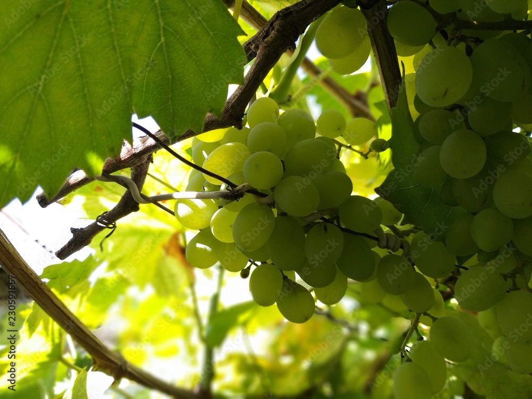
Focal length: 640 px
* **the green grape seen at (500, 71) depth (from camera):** 205 millimetres
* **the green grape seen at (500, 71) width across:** 21 millimetres
